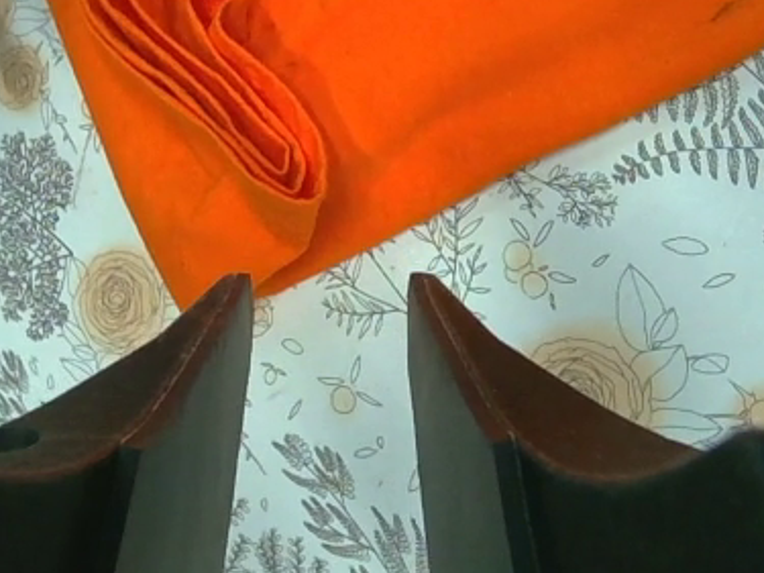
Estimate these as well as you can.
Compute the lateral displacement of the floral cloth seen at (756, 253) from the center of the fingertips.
12.3 cm to the right

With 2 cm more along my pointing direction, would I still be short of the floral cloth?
Yes

